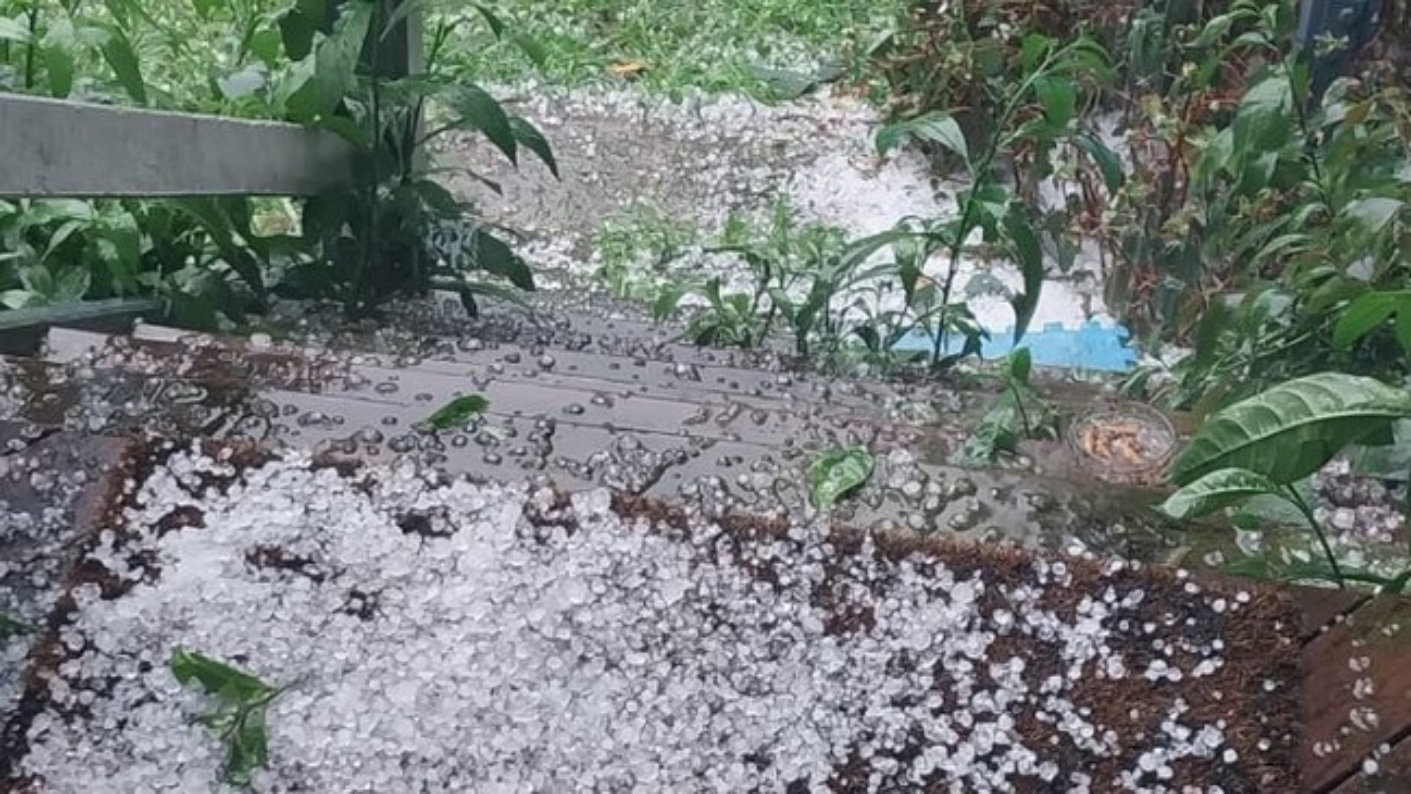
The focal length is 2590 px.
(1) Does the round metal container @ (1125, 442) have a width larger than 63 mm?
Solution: Yes
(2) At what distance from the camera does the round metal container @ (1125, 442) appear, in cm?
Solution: About 238.5 cm
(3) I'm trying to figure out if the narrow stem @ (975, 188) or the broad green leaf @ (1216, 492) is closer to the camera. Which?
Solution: The broad green leaf
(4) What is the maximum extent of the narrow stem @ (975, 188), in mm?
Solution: About 357 mm
